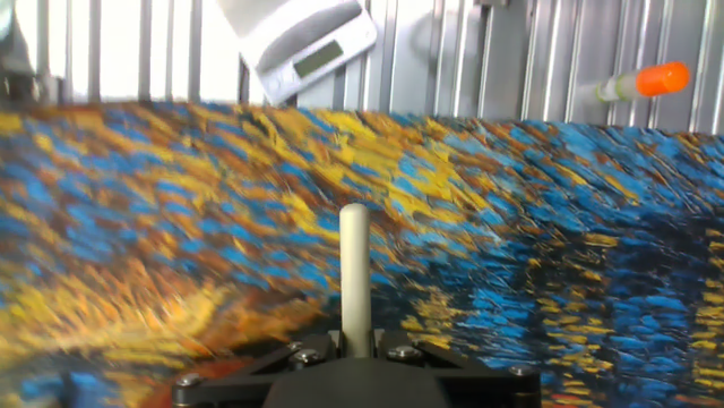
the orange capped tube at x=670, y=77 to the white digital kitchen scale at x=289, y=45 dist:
27.2 centimeters
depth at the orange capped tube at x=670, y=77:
33.1 centimeters
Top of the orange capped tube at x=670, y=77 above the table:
11.1 centimeters
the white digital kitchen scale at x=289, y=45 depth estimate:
40.8 centimeters
